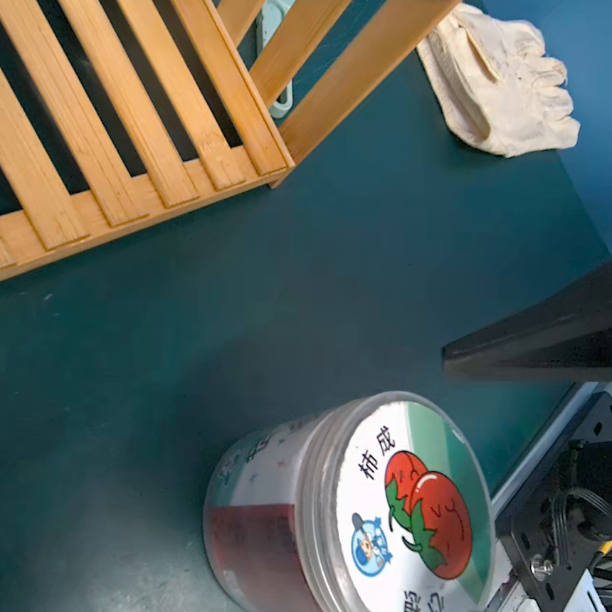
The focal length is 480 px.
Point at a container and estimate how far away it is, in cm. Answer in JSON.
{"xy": [346, 520], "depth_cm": 14.4}
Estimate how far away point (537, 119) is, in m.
0.45
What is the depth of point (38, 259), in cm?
18.6
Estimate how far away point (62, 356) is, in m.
0.20
